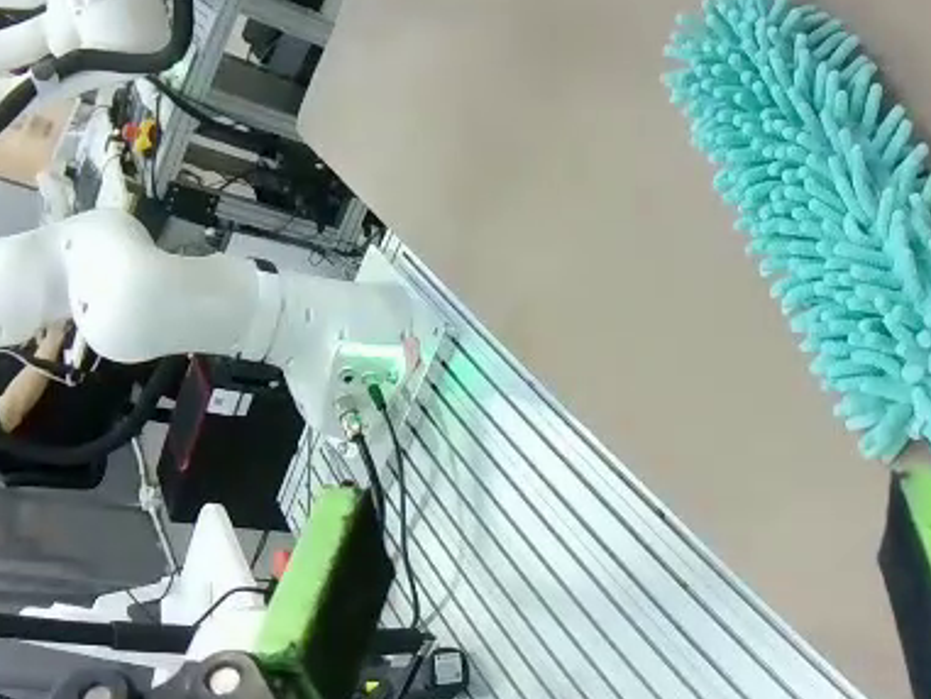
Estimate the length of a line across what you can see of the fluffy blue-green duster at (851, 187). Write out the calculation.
Real size ≈ 10.5 cm
Edge pixels: (752, 251), (920, 143)
Size in the image = √((920 - 752)² + (251 - 143)²) = 200 px
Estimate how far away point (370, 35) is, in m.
0.97
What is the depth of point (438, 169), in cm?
78.9
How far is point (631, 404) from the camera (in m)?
0.56
